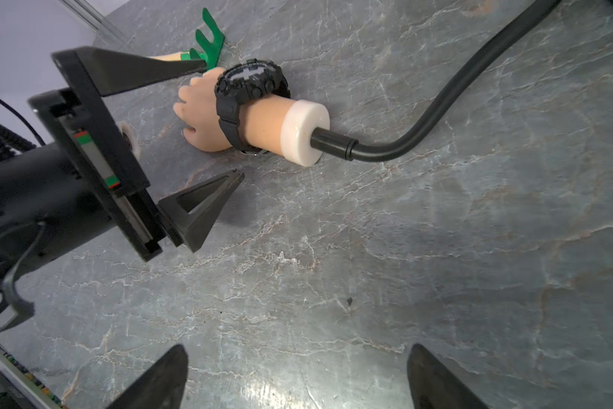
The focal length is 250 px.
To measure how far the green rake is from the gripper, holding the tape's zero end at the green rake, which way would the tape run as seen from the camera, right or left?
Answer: Right.
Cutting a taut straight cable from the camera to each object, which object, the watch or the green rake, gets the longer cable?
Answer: The green rake.
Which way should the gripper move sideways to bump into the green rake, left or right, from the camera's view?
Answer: Left.
